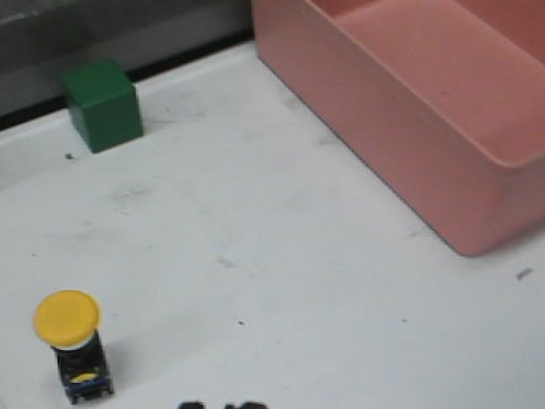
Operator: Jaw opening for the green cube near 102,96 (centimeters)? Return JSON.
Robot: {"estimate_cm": 5.5}
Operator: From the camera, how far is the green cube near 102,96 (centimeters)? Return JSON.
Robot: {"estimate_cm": 53.2}
